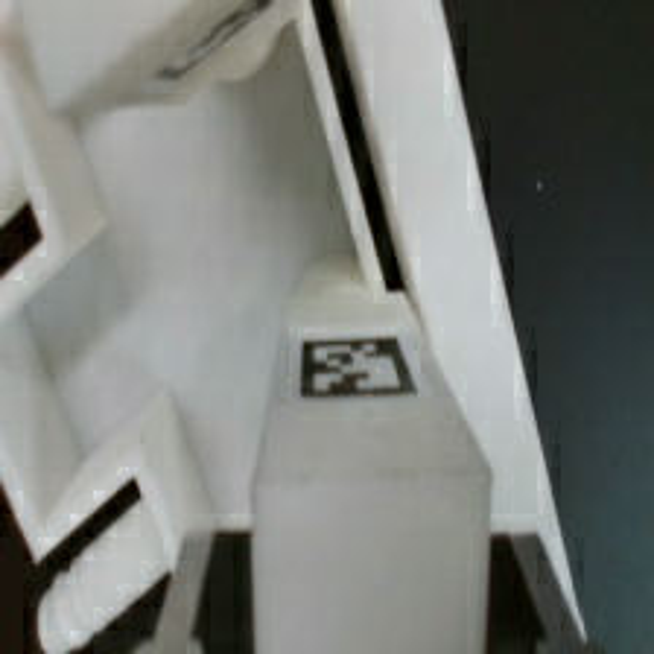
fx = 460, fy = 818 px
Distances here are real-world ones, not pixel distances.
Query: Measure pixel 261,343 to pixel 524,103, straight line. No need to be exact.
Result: Around 91mm
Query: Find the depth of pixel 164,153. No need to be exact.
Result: Around 136mm
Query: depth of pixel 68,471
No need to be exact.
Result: Around 140mm
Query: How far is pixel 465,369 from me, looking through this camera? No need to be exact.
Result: Around 122mm
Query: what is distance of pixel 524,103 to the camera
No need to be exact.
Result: Around 141mm
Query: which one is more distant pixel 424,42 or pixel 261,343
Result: Pixel 261,343
